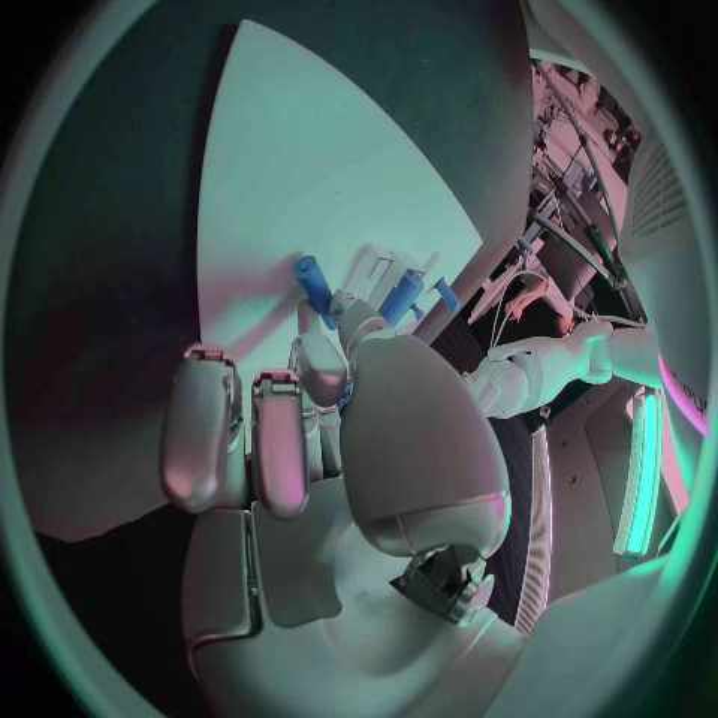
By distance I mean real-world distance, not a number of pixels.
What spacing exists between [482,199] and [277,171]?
246mm

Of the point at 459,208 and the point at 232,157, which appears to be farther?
the point at 459,208

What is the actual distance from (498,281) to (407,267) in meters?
1.749

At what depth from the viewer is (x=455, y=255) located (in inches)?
9.93

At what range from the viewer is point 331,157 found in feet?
0.254

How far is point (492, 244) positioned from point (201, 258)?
0.489 metres

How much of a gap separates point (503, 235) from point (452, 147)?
380 millimetres

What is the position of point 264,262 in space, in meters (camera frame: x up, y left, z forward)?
(0.041, 0.048, 0.098)

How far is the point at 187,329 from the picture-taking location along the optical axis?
9.5 cm

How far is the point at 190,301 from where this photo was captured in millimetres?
86

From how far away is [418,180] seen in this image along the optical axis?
0.117 m

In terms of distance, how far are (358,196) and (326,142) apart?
36 mm

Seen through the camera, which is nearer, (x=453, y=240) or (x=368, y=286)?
(x=368, y=286)

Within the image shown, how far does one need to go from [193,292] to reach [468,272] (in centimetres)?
46.5

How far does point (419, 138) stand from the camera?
0.093m

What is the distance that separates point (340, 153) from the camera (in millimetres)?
78

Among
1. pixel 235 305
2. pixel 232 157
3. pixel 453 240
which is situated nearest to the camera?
pixel 232 157

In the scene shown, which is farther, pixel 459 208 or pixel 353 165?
pixel 459 208

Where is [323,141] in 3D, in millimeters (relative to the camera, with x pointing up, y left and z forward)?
(77, 13, 70)

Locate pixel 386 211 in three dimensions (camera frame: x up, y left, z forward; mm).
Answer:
(81, -23, 124)

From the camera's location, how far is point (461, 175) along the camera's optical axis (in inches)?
5.49

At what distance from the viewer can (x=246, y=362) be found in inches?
5.83

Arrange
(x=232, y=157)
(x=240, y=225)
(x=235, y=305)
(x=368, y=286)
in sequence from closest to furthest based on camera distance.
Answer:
(x=232, y=157), (x=240, y=225), (x=235, y=305), (x=368, y=286)
